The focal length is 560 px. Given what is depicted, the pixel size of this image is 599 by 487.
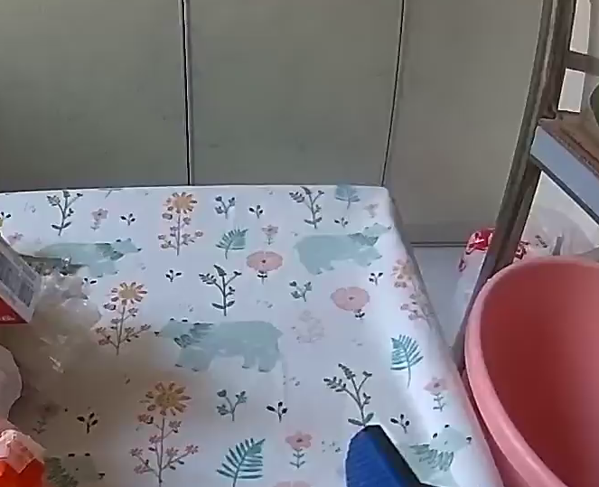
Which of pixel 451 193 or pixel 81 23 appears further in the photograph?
pixel 451 193

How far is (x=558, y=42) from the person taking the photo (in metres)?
0.538

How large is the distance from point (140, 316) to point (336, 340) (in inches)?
4.29

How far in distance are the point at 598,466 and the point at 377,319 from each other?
26.9 cm

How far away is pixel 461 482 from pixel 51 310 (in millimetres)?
198

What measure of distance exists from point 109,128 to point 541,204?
3.012 feet

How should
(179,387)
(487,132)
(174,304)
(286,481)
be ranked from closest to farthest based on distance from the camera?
(286,481), (179,387), (174,304), (487,132)

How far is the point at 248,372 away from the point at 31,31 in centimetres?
81.9

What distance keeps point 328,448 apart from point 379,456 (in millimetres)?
149

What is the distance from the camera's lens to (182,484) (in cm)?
21.4

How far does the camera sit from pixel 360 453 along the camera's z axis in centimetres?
10.8

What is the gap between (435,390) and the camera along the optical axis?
10.41 inches

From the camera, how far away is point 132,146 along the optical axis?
991 millimetres

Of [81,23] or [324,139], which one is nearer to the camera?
[81,23]

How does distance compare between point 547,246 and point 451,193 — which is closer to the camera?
point 547,246

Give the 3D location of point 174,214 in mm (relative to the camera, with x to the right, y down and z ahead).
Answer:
(-85, -20, 374)

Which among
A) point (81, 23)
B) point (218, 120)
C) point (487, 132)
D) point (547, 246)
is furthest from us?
point (487, 132)

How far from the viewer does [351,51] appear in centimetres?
98.0

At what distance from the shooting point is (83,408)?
239mm

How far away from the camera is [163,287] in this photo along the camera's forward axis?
31.9 cm

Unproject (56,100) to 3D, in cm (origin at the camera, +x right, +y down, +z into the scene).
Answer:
(-42.2, -26.4, 90.6)

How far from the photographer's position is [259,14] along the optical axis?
2.982ft

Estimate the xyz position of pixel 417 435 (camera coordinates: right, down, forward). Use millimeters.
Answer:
(60, 88, 250)
